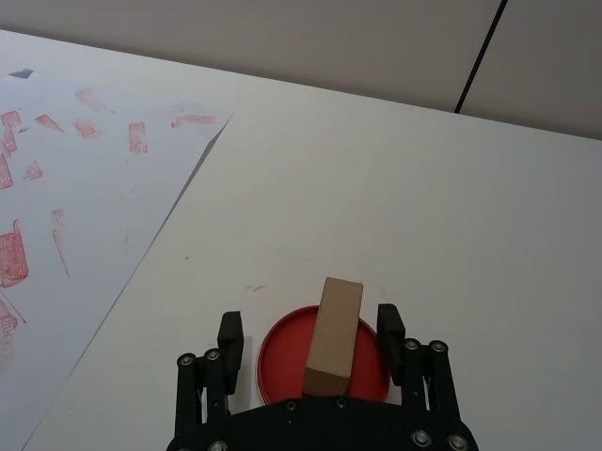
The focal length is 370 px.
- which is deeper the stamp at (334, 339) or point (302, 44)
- Point (302, 44).
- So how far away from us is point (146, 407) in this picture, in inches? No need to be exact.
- 7 inches.
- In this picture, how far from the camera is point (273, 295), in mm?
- 217 millimeters.
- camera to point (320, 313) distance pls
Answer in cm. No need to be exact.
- 16 centimeters.
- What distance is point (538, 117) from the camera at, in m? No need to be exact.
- 0.37 meters.
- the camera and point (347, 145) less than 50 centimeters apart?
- Yes.
